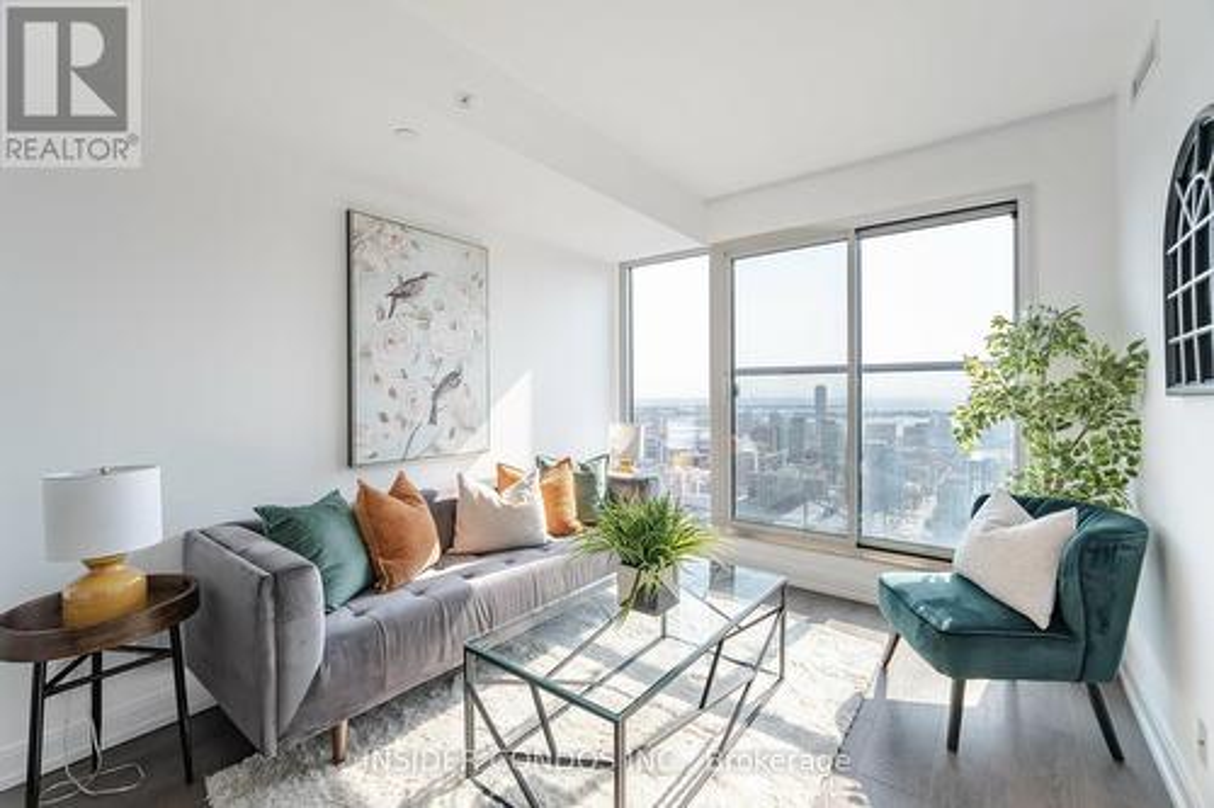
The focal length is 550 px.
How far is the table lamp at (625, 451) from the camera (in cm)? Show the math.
Endpoints: (626, 422), (624, 474)
True size: about 37.3 cm
Apparent size = sqrt((626 - 624)^2 + (474 - 422)^2) = 52 px
Distance from the camera = focal length * true size / apparent size = 550 * 37.3 / 52 = 394.5 cm
